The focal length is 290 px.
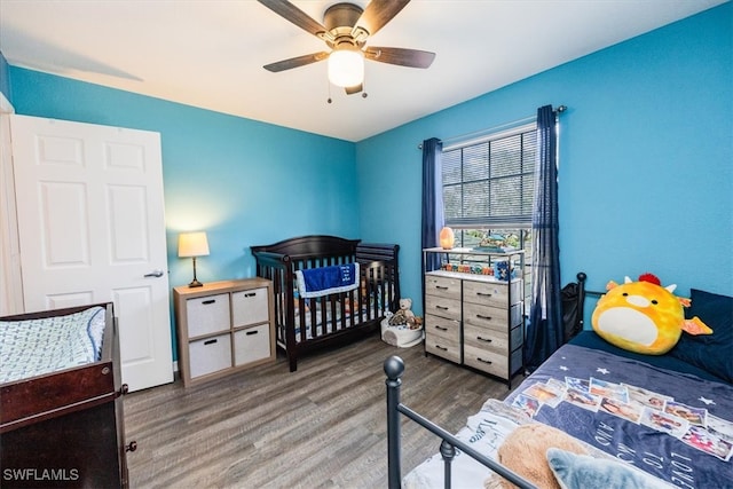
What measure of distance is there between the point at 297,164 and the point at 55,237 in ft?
7.52

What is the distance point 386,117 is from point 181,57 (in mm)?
1988

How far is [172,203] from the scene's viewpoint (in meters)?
2.78

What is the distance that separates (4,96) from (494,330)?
3.89 metres

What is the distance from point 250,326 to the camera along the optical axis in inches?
109

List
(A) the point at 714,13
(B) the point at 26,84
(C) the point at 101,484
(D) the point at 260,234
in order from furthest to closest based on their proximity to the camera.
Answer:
(D) the point at 260,234 → (B) the point at 26,84 → (A) the point at 714,13 → (C) the point at 101,484

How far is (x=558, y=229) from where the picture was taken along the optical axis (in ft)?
7.66

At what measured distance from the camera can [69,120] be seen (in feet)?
7.55

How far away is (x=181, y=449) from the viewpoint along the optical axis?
1751mm

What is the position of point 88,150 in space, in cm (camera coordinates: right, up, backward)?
(-210, 71, -219)

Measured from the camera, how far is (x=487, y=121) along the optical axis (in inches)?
108

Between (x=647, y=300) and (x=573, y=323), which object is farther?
(x=573, y=323)

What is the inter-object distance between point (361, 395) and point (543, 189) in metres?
2.20

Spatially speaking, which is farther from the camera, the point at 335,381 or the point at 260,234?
the point at 260,234

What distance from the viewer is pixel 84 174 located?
2180 mm

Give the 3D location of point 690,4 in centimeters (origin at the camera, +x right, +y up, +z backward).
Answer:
(187, 139, -167)

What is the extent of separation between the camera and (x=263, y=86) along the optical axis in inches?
98.8

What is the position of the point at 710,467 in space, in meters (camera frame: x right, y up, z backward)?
(1.11, -0.72, -0.93)

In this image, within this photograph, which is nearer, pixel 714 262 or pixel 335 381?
pixel 714 262

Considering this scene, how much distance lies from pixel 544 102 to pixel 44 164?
150 inches

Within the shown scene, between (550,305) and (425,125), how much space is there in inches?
88.3

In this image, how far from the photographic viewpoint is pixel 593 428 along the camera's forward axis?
3.71 feet

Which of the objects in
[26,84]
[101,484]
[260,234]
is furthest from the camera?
[260,234]
